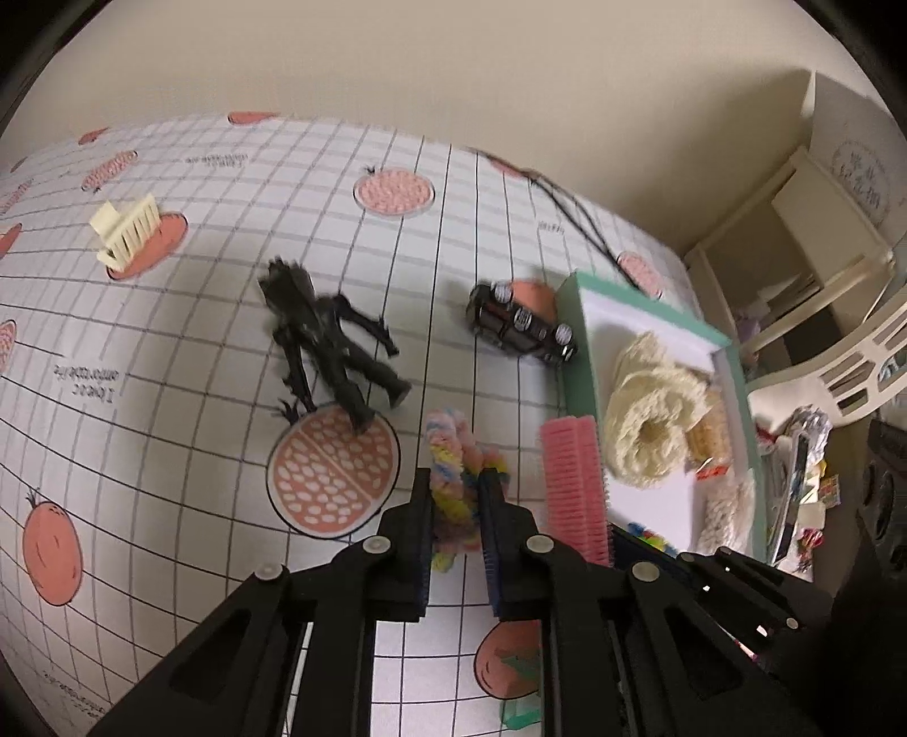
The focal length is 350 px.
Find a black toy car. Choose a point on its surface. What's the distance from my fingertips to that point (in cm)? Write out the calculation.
Where the fingertips would meet: pixel (452, 482), depth ≈ 13.1 cm
Black toy car: pixel (496, 316), depth ≈ 19.4 cm
Forward = object depth − fingertip depth = 19.4 − 13.1 = 6.3 cm
Right of the fingertips ≈ 2.5 cm
Down from the fingertips ≈ -7.7 cm
Straight-line distance = √(forward² + right² + down²) = √(6.3² + 2.5² + (-7.7)²) = 10.3 cm
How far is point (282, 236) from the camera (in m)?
0.20
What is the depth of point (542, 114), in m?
0.31
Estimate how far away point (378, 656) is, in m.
0.13
